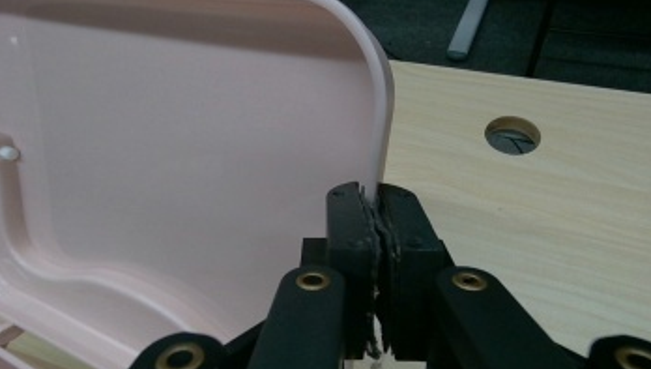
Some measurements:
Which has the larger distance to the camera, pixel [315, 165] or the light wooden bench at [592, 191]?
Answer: light wooden bench at [592, 191]
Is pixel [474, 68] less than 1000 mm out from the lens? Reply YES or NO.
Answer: NO
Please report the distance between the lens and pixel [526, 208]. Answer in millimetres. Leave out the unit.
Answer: 330
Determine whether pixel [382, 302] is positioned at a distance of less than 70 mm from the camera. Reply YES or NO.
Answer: NO
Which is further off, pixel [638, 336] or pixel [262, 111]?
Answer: pixel [638, 336]
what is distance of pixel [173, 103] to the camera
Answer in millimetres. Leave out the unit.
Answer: 174
